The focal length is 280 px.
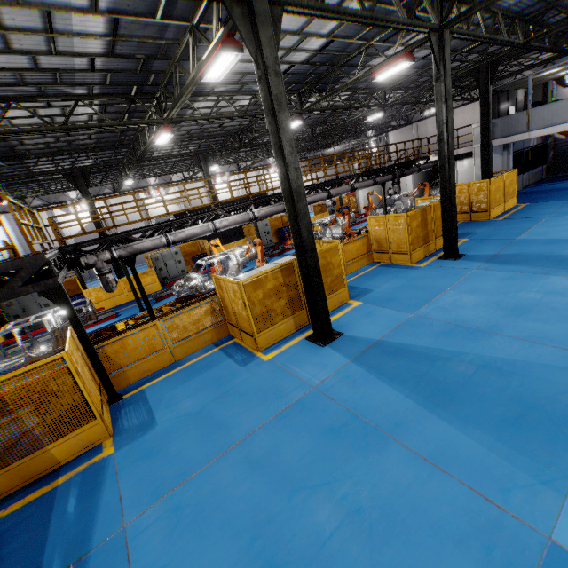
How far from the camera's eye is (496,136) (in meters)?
18.2

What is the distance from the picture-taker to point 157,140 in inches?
507

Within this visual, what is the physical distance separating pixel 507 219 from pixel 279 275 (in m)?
14.6

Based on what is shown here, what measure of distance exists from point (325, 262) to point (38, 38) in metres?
9.59

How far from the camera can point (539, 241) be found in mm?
11492

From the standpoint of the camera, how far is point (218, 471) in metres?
4.94

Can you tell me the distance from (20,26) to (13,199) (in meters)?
4.04

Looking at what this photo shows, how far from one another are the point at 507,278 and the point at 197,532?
1057 cm

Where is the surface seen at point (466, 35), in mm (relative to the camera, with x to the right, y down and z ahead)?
(6793, -9239, 10578)

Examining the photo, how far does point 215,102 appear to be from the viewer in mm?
13172

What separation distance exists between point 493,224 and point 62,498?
64.3 ft

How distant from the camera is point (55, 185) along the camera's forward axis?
81.0ft

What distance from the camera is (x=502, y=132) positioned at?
17844 millimetres

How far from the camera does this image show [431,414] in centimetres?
504

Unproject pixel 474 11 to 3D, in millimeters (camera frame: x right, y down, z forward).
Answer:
(5912, -8476, 8820)

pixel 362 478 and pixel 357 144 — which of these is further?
pixel 357 144

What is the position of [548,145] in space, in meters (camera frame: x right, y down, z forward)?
(23.04, -12.00, 24.70)

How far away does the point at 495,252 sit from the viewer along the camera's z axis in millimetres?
11492

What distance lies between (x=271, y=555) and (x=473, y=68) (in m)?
21.6

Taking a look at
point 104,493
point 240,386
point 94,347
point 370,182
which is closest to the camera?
point 104,493

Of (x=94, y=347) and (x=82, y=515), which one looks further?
(x=94, y=347)

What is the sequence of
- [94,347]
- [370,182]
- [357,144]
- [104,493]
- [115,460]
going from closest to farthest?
[104,493] < [115,460] < [94,347] < [370,182] < [357,144]
